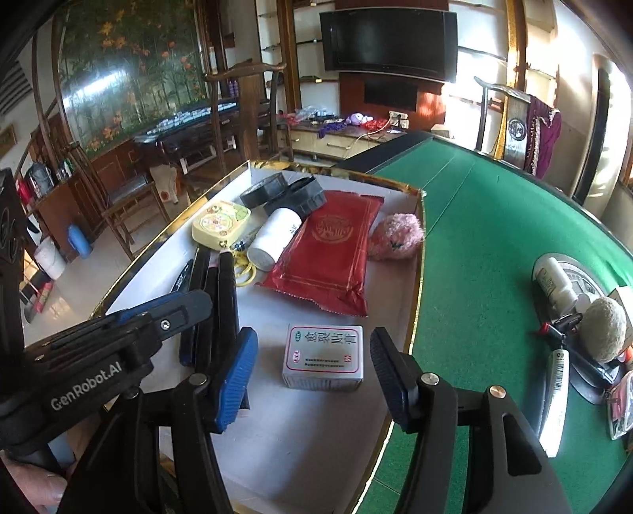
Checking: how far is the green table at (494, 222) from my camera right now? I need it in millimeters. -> 275
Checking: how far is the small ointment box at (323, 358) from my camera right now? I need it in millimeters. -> 130
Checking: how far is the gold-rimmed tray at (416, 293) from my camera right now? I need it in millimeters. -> 155
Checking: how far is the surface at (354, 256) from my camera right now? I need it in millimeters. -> 198
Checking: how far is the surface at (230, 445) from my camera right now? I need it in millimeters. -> 120
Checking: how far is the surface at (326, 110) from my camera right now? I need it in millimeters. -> 2234
